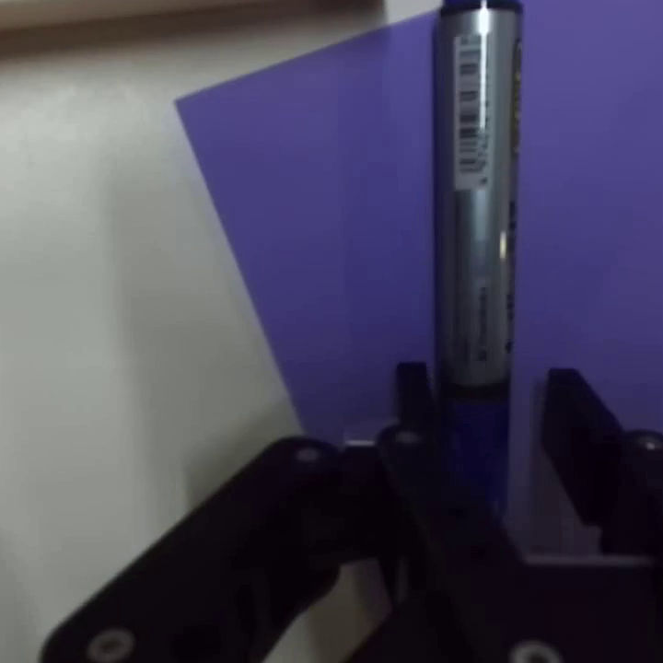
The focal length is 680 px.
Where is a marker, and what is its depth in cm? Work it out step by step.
Position in the image: (483, 288)
Opposite edges: (437, 254), (514, 256)
Size in pixels = sqrt((514 - 437)**2 + (256 - 254)**2) = 77 px
True size ~ 1.9 cm
Distance = focal length * true size / size in pixels = 680 * 1.9 / 77 = 16.8 cm
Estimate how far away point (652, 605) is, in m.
0.09
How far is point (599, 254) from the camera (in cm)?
18.2
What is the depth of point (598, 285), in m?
0.18
